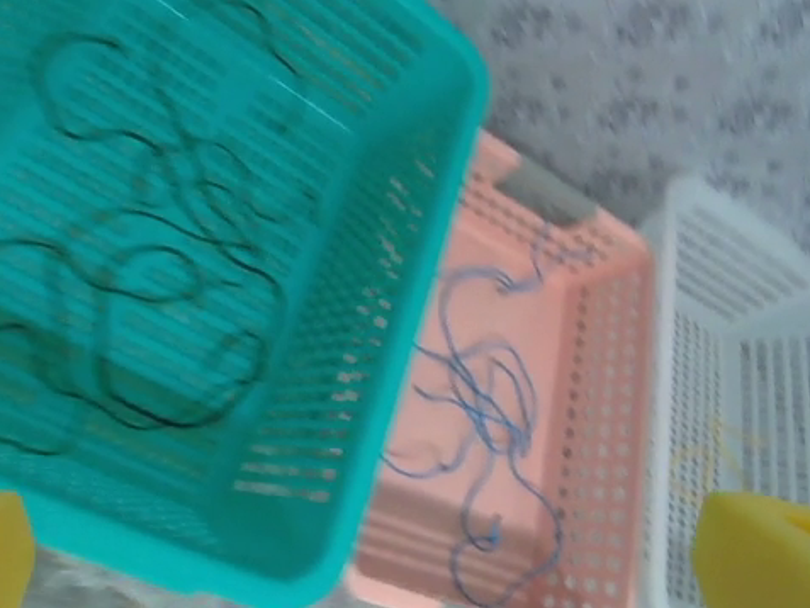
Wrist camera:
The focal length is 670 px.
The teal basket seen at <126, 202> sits 13.2 inches from the gripper's fingertips.
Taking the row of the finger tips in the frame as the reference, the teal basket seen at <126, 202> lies above it.
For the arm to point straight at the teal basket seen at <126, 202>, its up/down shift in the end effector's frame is 2.2 inches down.
